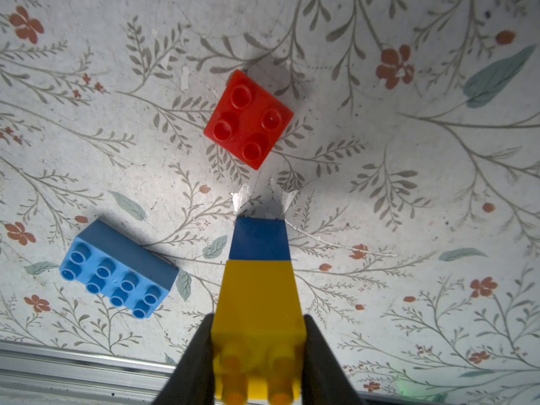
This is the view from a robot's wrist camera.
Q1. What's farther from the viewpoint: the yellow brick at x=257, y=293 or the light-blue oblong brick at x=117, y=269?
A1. light-blue oblong brick

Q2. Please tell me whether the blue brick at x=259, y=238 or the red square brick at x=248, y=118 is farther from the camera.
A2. blue brick

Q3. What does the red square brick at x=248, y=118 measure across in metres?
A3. 0.031

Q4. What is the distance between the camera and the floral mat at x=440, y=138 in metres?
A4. 0.127

